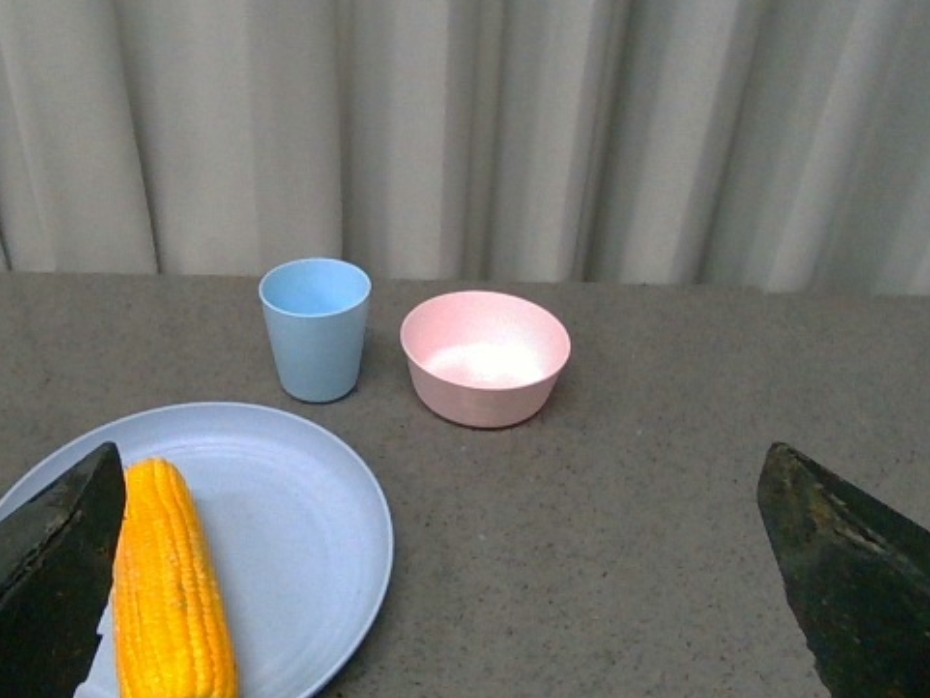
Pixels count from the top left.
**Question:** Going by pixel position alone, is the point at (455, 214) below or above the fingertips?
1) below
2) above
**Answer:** 2) above

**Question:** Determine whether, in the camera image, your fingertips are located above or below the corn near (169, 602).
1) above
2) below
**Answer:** 1) above

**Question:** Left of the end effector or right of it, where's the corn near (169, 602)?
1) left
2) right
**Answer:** 1) left

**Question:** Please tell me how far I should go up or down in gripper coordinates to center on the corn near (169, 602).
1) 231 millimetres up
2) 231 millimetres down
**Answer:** 2) 231 millimetres down

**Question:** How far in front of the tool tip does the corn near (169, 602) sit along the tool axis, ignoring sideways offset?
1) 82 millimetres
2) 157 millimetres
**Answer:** 2) 157 millimetres

